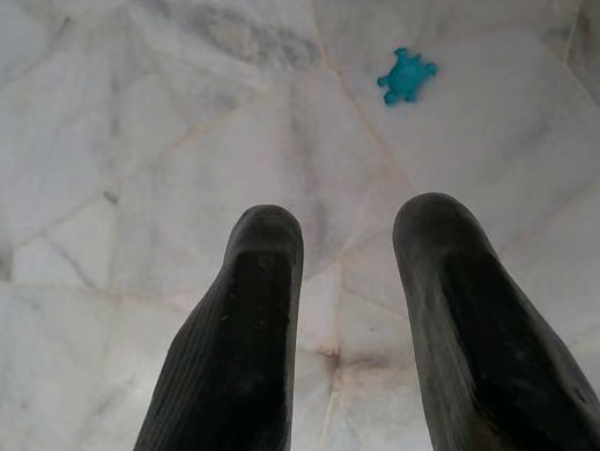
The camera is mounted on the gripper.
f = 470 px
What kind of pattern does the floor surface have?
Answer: Marble-like grey veining
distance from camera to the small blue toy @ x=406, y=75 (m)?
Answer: 0.730 m
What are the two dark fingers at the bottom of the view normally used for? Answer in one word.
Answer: Gripping
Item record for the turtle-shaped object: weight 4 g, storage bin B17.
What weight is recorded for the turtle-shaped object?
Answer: 4 g
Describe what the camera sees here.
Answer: Two dark gripper fingers reach up from the bottom of the view over a pale, marble-like floor. A small turquoise turtle-shaped object lies on the floor near the top right.
